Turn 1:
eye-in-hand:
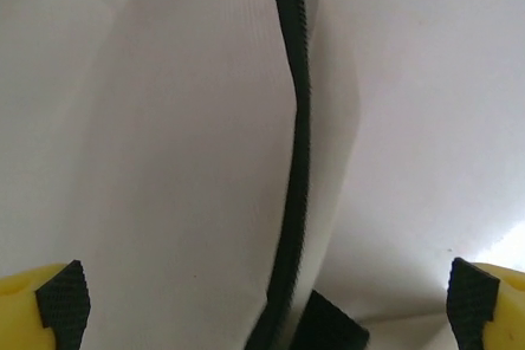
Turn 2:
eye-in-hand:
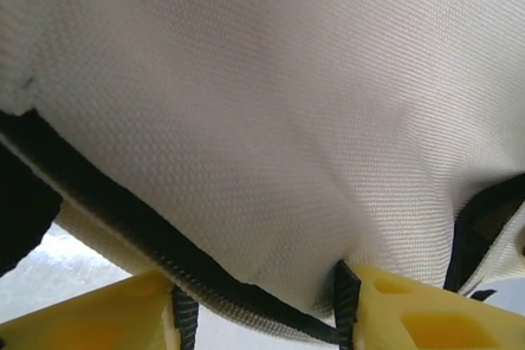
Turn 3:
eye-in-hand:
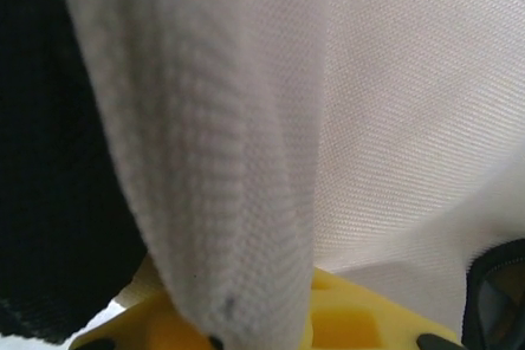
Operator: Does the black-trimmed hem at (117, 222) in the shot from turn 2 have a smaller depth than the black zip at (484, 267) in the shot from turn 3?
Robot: yes
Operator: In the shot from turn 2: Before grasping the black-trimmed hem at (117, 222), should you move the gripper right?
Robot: no
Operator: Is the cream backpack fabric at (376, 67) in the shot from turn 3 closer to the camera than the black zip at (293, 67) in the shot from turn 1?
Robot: yes
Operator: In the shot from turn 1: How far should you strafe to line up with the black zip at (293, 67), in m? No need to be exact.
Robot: right by 0.01
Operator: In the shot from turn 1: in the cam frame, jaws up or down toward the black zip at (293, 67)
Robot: up
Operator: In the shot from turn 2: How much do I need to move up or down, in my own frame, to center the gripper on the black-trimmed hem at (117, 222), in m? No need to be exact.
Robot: up by 0.03
